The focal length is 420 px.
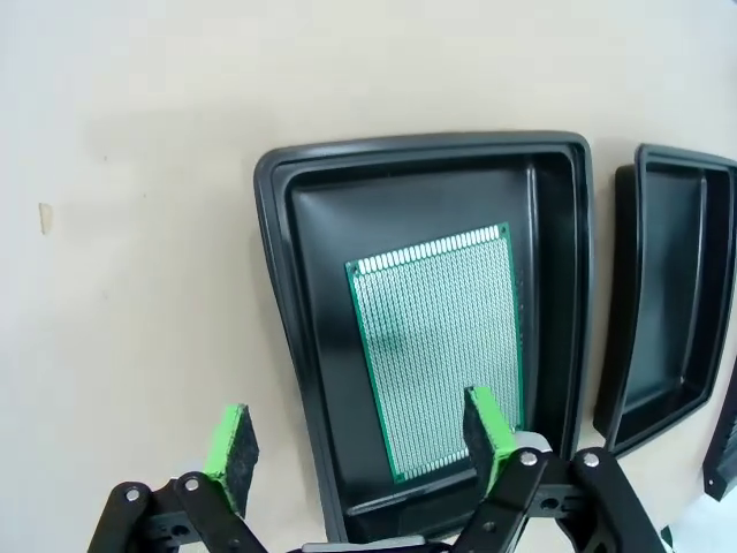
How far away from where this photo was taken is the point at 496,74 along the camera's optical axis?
0.567 ft

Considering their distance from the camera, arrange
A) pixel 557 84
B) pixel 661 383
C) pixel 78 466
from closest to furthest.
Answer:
1. pixel 78 466
2. pixel 557 84
3. pixel 661 383

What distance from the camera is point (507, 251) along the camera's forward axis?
0.191 m

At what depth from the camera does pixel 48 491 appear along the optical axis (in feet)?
0.494

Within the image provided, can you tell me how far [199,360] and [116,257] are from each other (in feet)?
0.179

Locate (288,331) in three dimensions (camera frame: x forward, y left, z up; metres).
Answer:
(0.138, 0.027, -0.017)

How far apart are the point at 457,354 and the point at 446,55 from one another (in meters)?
0.139

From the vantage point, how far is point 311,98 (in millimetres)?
154

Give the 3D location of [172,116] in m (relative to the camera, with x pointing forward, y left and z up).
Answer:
(0.140, 0.075, 0.064)

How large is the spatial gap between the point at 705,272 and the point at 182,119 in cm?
34.5

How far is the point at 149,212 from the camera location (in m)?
0.145

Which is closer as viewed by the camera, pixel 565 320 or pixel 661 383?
pixel 565 320

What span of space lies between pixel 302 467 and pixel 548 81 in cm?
22.8

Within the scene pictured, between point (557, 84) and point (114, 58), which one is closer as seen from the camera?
point (114, 58)

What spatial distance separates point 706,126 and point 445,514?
32.8 centimetres

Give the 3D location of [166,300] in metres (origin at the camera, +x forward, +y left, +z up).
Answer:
(0.154, 0.081, -0.007)

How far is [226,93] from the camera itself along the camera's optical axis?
0.144 meters

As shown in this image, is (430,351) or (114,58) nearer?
(114,58)

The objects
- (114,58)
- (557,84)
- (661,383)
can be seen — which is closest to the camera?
(114,58)

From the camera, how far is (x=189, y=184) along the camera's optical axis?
0.148 m

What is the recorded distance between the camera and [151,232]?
14.7cm

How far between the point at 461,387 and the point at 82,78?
22.3 cm

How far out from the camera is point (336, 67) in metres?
0.153
